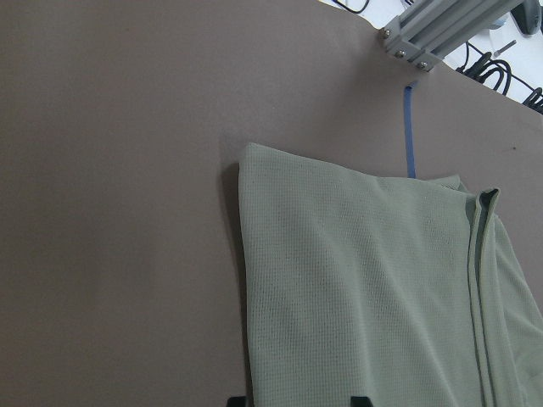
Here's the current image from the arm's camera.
Q1. Depth to the surface at (277, 79), please. I need it in mm.
A1. 342mm.

Q2. From the camera, how far is the surface at (428, 299)? I need it in mm.
A2. 351mm.

Q3. Find the distance between the surface at (224, 242) and the camera. I need it in mm.
A3. 276mm.

Q4. The surface at (192, 263) or the surface at (456, 246): which one is farther away from the camera?
A4. The surface at (456, 246).

